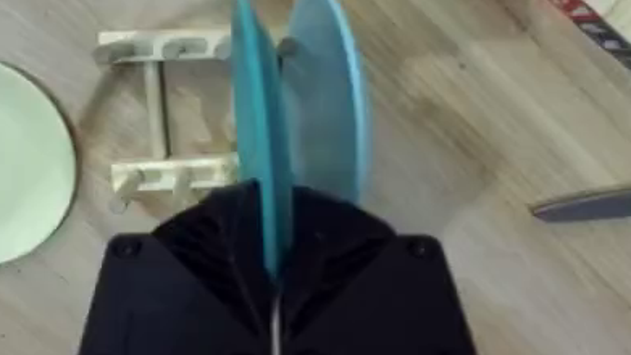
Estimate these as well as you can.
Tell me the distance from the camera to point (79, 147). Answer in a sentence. Looking through the camera, point (79, 147) is about 31.2 cm away.
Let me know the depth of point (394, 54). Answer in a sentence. The distance between the camera and point (394, 54) comes out to 32.5 cm.
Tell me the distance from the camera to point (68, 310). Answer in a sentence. The scene depth at point (68, 310) is 33.3 cm.
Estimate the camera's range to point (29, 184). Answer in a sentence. Looking through the camera, point (29, 184) is about 30.8 cm away.
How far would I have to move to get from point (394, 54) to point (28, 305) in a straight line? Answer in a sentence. Between point (394, 54) and point (28, 305), the distance is 25.1 cm.
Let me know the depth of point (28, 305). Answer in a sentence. Measured from the camera, point (28, 305) is 32.9 cm away.
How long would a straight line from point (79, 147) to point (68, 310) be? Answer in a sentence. Taking depth into account, point (79, 147) and point (68, 310) are 9.7 cm apart.
